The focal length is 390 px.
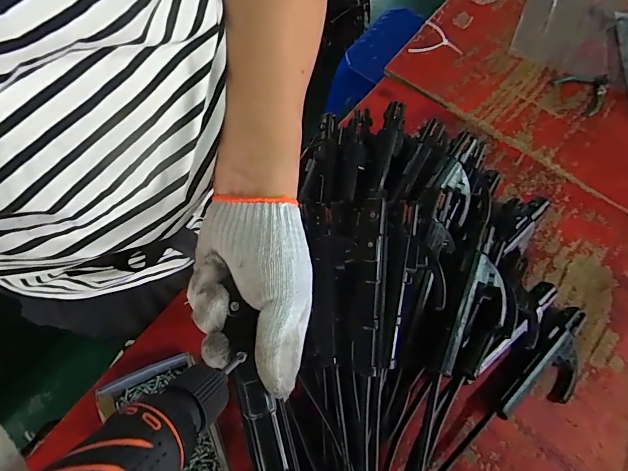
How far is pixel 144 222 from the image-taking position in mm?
275

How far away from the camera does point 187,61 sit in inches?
9.78

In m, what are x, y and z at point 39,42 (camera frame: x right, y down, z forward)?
(-0.120, -0.084, 0.162)

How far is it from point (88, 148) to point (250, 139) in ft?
0.353

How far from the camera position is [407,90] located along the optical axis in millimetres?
750

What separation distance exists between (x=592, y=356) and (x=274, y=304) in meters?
0.544

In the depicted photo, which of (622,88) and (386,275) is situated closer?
(386,275)

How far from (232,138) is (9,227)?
0.510ft

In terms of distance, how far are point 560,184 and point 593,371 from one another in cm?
30.7

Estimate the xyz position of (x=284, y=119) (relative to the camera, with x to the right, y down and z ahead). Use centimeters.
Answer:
(-2.3, -8.5, 28.5)

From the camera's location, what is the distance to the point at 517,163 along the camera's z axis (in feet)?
2.334

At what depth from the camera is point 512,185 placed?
692mm

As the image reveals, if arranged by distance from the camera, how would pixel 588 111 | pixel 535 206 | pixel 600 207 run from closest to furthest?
pixel 535 206
pixel 600 207
pixel 588 111

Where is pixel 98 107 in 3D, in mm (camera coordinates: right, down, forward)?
(-125, -74, 218)

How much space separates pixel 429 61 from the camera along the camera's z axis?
0.807 meters

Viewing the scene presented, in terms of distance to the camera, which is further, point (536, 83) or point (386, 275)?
point (536, 83)

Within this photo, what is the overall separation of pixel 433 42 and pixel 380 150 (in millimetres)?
392

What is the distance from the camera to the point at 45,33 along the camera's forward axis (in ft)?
0.526

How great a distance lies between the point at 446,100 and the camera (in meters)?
0.754

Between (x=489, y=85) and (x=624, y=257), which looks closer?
(x=624, y=257)

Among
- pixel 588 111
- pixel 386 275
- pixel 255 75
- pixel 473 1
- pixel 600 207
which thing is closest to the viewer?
pixel 255 75

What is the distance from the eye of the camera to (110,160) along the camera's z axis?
0.777 ft

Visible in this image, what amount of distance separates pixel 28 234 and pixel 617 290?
29.79 inches
